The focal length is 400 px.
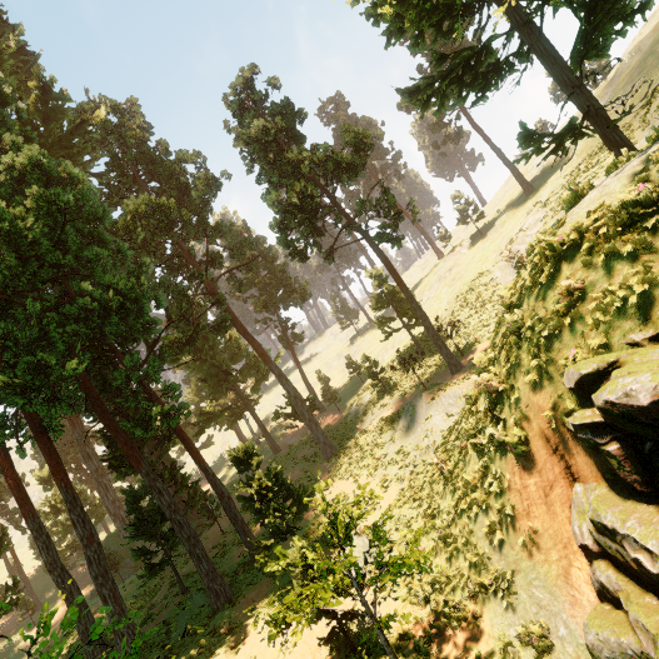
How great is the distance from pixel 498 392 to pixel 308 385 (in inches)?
1402

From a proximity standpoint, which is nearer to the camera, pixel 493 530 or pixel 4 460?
pixel 493 530

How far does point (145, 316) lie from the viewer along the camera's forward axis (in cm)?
2001

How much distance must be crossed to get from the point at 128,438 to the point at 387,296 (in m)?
24.2

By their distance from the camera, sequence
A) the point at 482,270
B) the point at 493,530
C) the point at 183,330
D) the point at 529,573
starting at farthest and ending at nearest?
the point at 482,270 > the point at 183,330 > the point at 493,530 > the point at 529,573

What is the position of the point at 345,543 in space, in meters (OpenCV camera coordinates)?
(0.37, 5.07, 9.34)

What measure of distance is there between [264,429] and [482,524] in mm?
30668

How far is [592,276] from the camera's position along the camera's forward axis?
8001 millimetres

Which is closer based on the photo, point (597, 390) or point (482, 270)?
point (597, 390)

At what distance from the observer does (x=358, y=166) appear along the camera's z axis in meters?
26.3

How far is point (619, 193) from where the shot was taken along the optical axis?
7.96 meters

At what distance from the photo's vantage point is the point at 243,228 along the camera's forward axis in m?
45.3

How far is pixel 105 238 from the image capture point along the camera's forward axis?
22.4 m

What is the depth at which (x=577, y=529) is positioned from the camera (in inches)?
311

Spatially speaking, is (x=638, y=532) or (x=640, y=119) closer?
(x=638, y=532)

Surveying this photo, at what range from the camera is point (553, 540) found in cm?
888

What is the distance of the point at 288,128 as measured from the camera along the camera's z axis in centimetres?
2593

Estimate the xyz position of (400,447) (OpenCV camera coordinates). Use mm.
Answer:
(3866, 6496, 22064)

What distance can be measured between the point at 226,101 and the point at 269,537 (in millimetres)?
26784

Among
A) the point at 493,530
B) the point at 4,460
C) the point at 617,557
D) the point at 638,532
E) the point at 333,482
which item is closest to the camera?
the point at 638,532

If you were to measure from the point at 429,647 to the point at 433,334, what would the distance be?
57.3 ft

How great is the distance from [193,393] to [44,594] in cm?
3056

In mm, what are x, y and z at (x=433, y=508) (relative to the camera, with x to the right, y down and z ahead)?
(3715, 6481, 14484)
